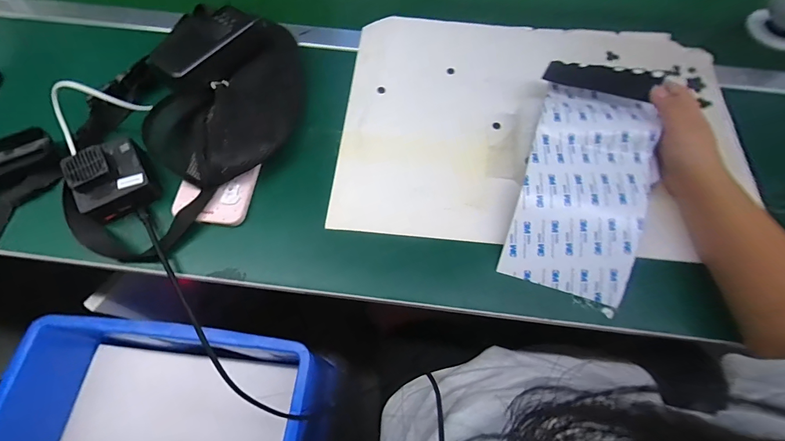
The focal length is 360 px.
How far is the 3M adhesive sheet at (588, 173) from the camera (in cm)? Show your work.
Endpoints: (631, 68), (575, 299)
Real size: about 27.2 cm
Size in the image = sqrt((631 - 575)^2 + (299 - 68)^2) = 238 px
Depth = focal length * real size / size in the image = 360 * 27.2 / 238 = 41.1 cm
